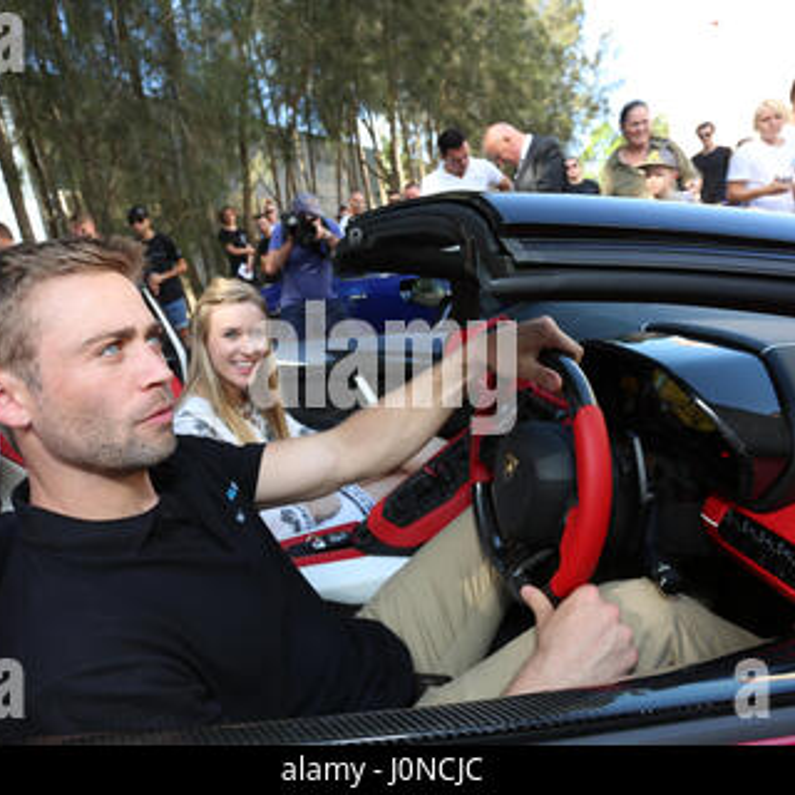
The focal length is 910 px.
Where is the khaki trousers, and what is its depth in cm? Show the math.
Pixel: (475, 612)
Edge pixels: (366, 607), (758, 642)
Apparent span = √((758 - 366)² + (642 - 607)²) = 394 px
Actual span ≈ 59.0 cm
Depth = focal length × actual span / apparent span = 910 × 59.0 / 394 = 136.3 cm
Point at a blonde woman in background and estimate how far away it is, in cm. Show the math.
Pixel: (249, 423)
Edge pixels: (197, 301), (339, 522)
Apparent span = √((339 - 197)² + (522 - 301)²) = 263 px
Actual span ≈ 56.4 cm
Depth = focal length × actual span / apparent span = 910 × 56.4 / 263 = 195.1 cm
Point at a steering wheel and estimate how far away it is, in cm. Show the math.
Pixel: (550, 493)
Edge pixels: (517, 595), (575, 363)
Apparent span = √((575 - 517)² + (595 - 363)²) = 239 px
Actual span ≈ 32.0 cm
Depth = focal length × actual span / apparent span = 910 × 32.0 / 239 = 121.8 cm
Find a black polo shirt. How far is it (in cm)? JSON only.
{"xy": [175, 617], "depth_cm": 97.6}
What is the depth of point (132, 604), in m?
0.962
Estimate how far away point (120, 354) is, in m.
1.036
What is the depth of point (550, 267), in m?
0.846
